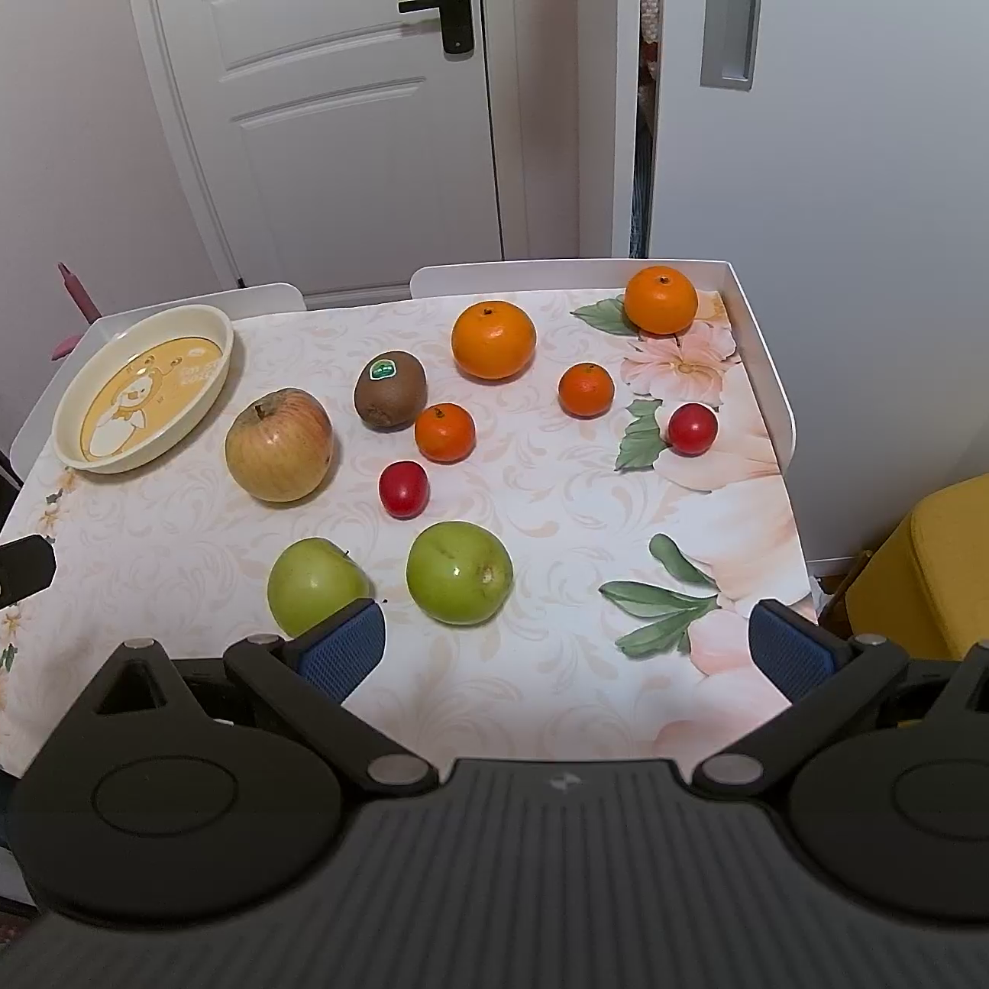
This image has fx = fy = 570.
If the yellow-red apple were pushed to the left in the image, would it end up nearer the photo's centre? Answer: no
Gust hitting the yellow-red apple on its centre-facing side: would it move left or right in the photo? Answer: left
